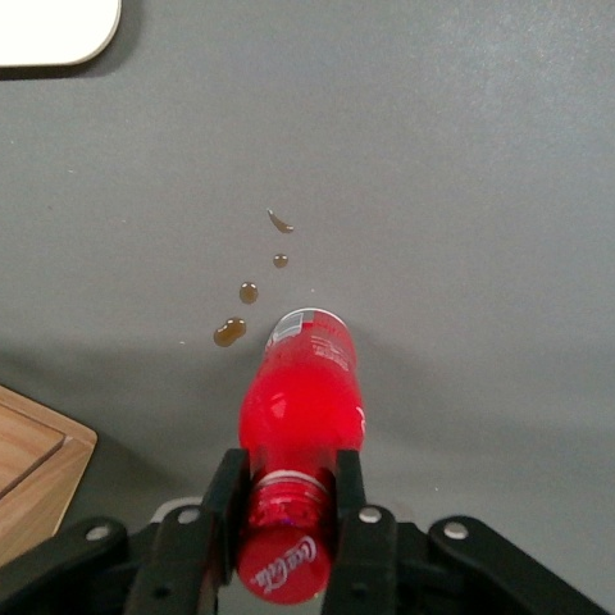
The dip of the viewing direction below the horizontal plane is 77 degrees.
